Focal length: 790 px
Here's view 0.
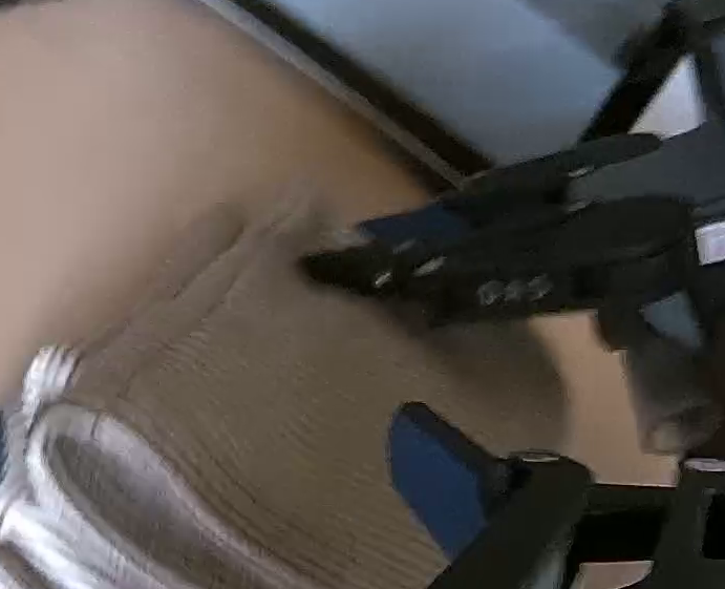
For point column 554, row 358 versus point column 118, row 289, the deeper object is point column 554, row 358.
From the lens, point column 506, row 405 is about 34.6 centimeters away.
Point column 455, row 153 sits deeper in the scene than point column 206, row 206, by 7.7 centimeters.
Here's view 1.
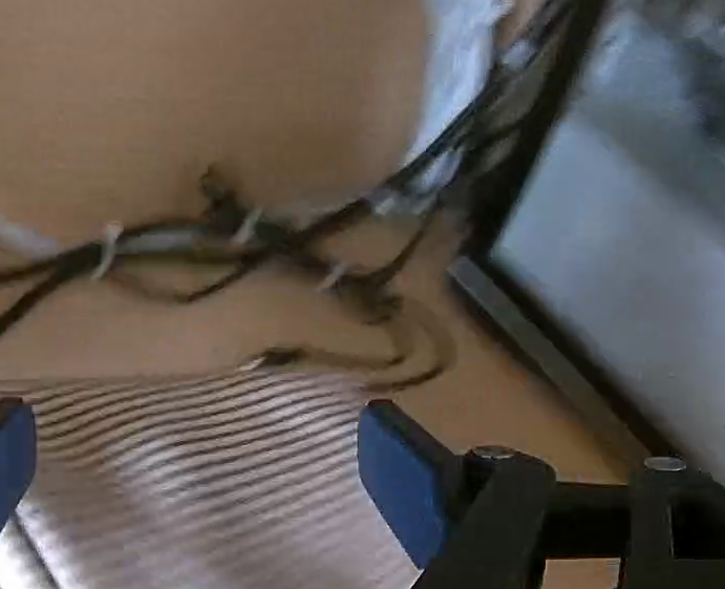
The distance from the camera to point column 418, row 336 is 38.3 centimeters.
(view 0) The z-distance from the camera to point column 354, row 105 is 43.3 centimeters.
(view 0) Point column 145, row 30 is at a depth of 41.8 centimeters.
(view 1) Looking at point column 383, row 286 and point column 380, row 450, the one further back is point column 383, row 286.
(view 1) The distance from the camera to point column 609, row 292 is 36.2 centimeters.
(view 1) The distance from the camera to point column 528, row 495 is 9.4 centimeters.
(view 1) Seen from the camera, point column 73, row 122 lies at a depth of 29.6 centimeters.
